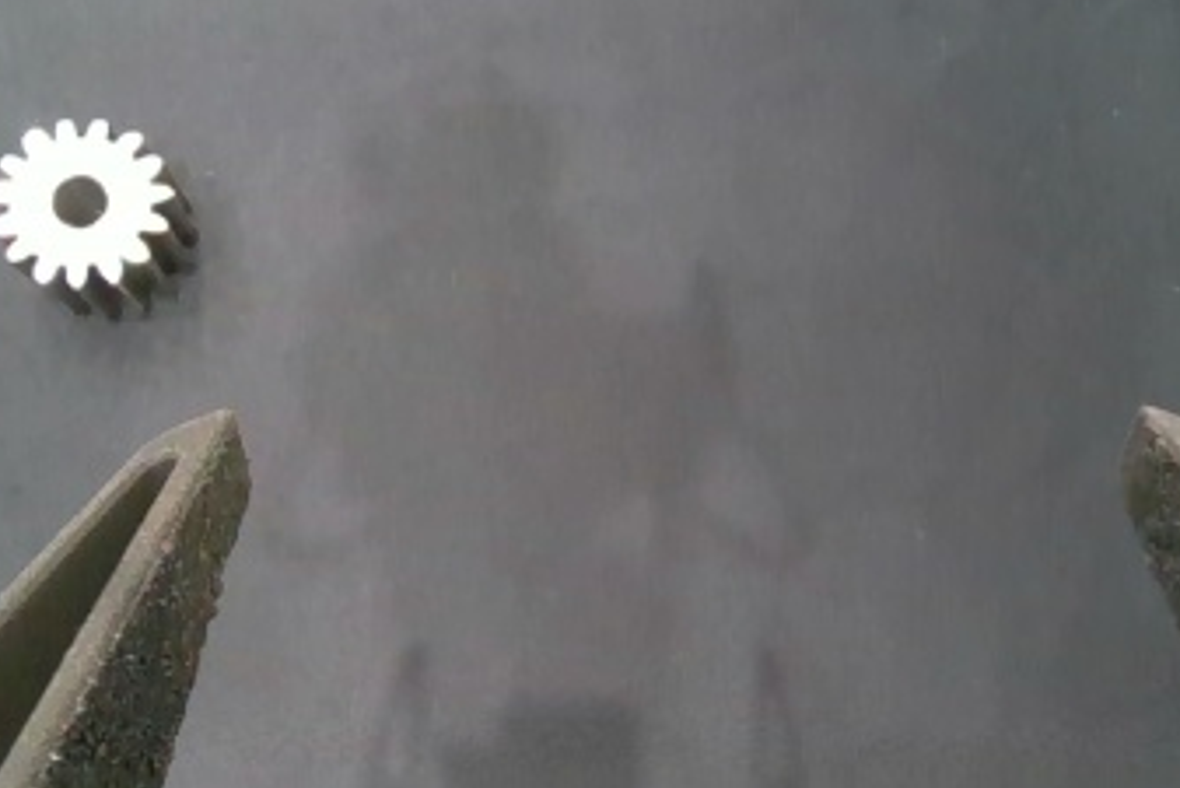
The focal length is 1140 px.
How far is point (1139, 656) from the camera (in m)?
0.352
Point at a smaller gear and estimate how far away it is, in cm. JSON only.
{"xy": [92, 222], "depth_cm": 33.1}
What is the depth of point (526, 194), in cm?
35.9
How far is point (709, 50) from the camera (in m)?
0.372
